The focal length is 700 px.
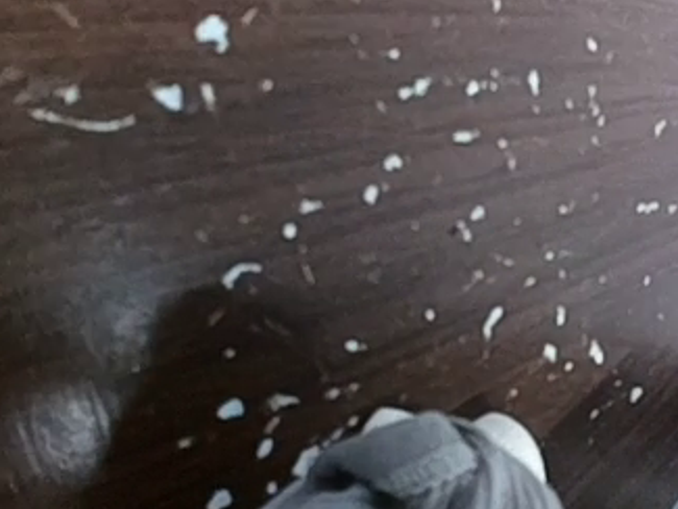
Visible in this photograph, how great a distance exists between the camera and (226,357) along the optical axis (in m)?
0.09

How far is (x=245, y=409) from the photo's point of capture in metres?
0.09

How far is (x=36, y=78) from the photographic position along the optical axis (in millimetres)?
69

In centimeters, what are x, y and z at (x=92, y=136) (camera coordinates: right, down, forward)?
(-2.8, -1.3, 7.4)

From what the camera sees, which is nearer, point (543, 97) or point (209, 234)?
point (209, 234)

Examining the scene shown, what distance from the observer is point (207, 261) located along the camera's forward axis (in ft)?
0.28

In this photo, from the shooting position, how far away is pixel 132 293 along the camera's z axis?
0.264 ft

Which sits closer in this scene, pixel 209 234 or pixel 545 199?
pixel 209 234

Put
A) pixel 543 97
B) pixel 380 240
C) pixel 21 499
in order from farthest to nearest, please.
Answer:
1. pixel 543 97
2. pixel 380 240
3. pixel 21 499

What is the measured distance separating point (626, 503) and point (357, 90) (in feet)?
0.52

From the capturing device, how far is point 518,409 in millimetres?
139

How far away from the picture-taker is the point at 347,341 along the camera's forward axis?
10.4 centimetres

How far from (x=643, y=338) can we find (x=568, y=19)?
0.09 m

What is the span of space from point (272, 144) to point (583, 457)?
12.1cm

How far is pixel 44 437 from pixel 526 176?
0.10 metres

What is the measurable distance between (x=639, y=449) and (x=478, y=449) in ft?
0.43

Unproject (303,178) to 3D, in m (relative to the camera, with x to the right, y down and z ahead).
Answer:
(-0.005, -0.010, 0.095)

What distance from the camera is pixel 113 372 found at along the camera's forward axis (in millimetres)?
80

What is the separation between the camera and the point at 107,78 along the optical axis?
0.244ft

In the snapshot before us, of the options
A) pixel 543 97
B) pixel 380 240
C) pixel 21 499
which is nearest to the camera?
pixel 21 499

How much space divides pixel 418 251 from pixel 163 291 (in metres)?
0.04

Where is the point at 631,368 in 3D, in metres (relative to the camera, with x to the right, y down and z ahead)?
(0.078, 0.031, 0.175)

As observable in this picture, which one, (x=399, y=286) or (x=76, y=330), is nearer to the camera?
(x=76, y=330)
